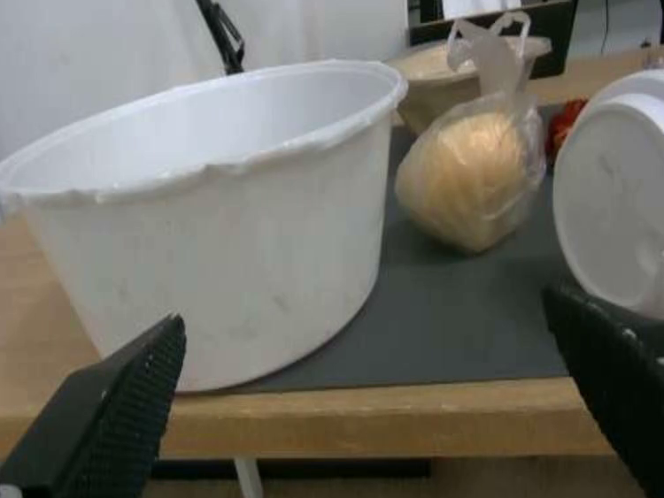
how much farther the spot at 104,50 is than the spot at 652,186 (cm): 66.2
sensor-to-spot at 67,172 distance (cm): 26.8
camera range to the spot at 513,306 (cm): 23.7
